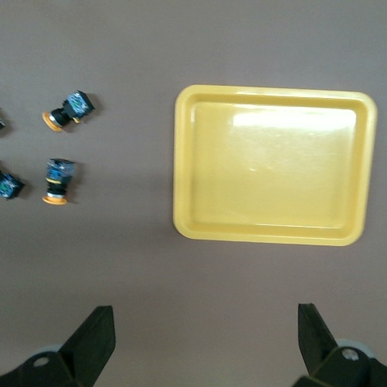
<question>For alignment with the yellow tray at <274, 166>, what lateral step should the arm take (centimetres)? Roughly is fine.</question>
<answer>10 cm right</answer>
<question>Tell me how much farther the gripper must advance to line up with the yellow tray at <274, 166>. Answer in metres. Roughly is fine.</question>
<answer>0.40 m</answer>
